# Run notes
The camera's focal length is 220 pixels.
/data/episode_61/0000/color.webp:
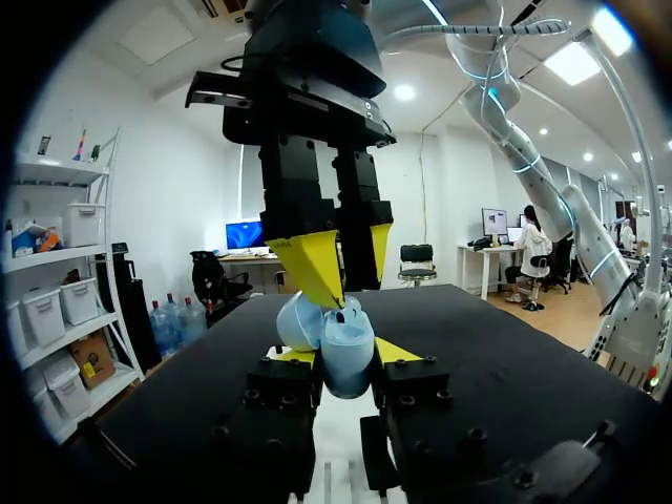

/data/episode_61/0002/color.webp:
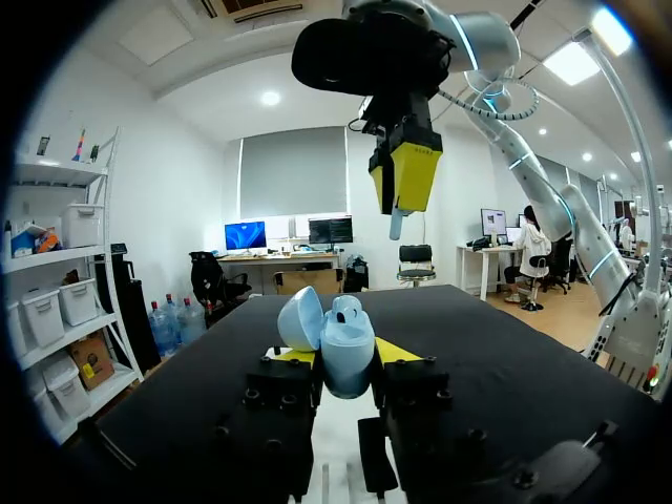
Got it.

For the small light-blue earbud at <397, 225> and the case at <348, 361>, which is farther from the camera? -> The small light-blue earbud
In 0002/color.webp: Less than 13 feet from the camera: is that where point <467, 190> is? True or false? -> True
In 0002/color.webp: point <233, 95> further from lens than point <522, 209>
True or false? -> False
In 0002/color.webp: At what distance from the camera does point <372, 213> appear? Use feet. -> Roughly 9.3 feet
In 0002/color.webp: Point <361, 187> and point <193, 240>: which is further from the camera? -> Point <361, 187>
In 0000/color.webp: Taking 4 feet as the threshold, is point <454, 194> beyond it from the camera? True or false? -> True
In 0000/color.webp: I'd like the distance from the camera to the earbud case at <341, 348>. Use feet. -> Roughly 0.3 feet
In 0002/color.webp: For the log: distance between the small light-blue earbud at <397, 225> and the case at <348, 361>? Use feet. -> Roughly 0.3 feet
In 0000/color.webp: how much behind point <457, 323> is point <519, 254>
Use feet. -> Roughly 6.8 feet
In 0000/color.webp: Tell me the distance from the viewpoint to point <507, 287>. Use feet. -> Roughly 8.7 feet
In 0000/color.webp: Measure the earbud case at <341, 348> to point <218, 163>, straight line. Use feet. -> Roughly 11.2 feet
